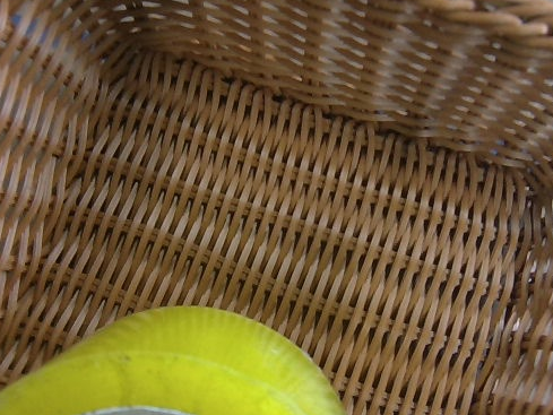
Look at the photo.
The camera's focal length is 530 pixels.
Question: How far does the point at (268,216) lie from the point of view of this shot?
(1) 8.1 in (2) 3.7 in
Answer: (1)

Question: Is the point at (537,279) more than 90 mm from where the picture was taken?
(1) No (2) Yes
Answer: (2)

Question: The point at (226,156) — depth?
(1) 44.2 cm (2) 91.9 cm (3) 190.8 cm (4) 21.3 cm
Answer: (4)

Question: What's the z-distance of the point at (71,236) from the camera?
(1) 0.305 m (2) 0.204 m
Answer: (2)

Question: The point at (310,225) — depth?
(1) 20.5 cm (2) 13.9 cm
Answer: (1)

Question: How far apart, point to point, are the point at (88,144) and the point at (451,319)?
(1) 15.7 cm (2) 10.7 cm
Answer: (1)

